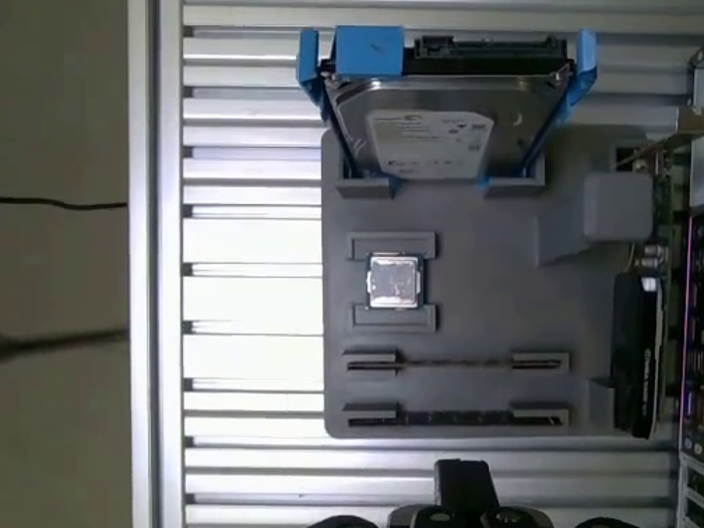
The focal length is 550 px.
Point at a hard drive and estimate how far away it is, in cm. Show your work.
Pixel: (442, 108)
Endpoints: (315, 101), (571, 108)
Size in pixels = √((571 - 315)² + (108 - 101)²) = 256 px
Actual size ≈ 11.1 cm
Distance = focal length · actual size / size in pixels = 550 · 11.1 / 256 = 23.8 cm
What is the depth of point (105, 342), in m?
1.173
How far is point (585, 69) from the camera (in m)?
0.206
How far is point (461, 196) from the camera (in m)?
0.363
